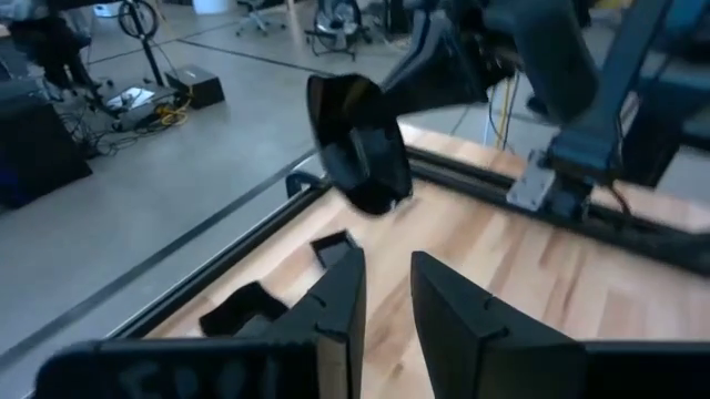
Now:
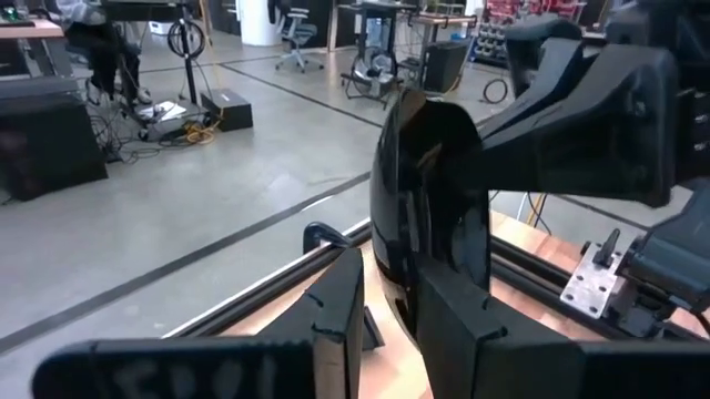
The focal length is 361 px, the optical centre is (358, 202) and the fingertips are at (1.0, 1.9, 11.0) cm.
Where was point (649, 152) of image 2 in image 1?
[465, 75]
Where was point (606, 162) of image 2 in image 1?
[455, 85]
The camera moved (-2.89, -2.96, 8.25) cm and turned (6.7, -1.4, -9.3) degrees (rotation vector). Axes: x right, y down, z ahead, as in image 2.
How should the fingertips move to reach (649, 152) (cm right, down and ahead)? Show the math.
Match in image 1: (465, 75)
Lens distortion: small
Corrected for the turn = (465, 75) rotated by (-6.7, 1.4, 9.3) degrees = (487, 139)
Disparity in x = 487 − 649 = -162 px
Pixels from centre = 487 − 358 = 129 px
Depth = (focal length × move right − pixels from centre × move ahead) / disparity = (361 × (-2.89) − 129 × 8.25) / (-162) = (-1043.29 − 1064.25) / (-162) = -2107.54 / (-162) = 13.0 cm
Right of the camera ≈ 10.7 cm
Down from the camera ≈ -1.9 cm
From the fingertips = (right, down, depth) − fingertips = (10.7, -1.9, 13.0) − (1.0, 1.9, 11.0) = (9.7, -3.8, 2.0) cm
Between the fingers? no
